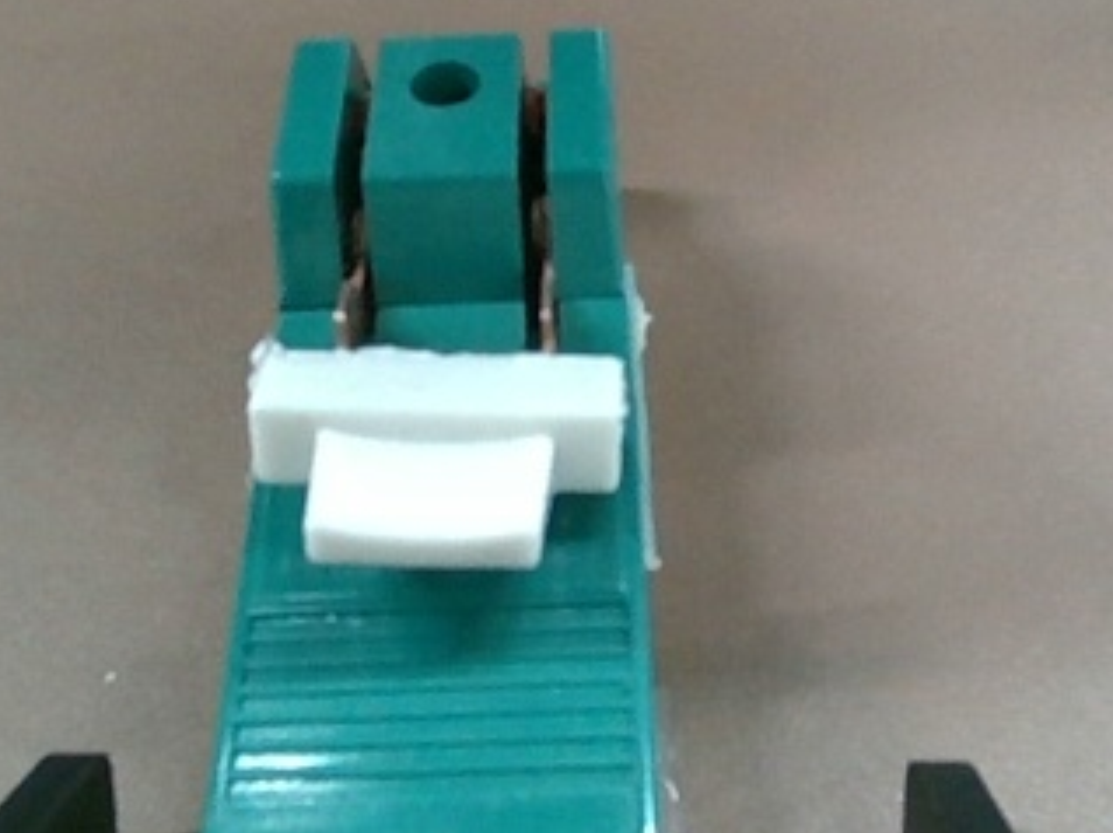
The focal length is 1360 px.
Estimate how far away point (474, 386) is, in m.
0.14
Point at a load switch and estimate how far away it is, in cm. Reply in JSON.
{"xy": [449, 526], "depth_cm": 13.4}
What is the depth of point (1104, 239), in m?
0.21
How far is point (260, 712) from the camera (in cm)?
13.3
